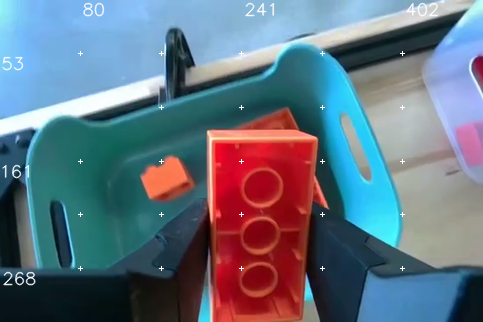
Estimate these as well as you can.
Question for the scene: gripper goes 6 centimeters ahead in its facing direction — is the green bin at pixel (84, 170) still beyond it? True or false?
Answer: true
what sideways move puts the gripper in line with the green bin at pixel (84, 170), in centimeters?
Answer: 12.7 centimeters to the left
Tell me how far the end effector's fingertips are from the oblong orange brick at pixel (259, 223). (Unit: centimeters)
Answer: 2.7 centimeters
